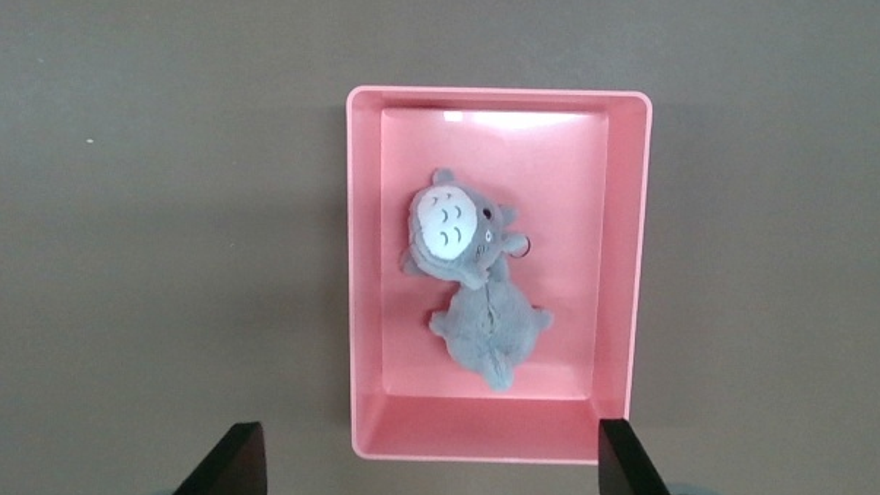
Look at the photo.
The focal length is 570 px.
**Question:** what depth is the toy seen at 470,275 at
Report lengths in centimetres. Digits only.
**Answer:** 49.7

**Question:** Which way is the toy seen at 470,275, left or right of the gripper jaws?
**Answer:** right

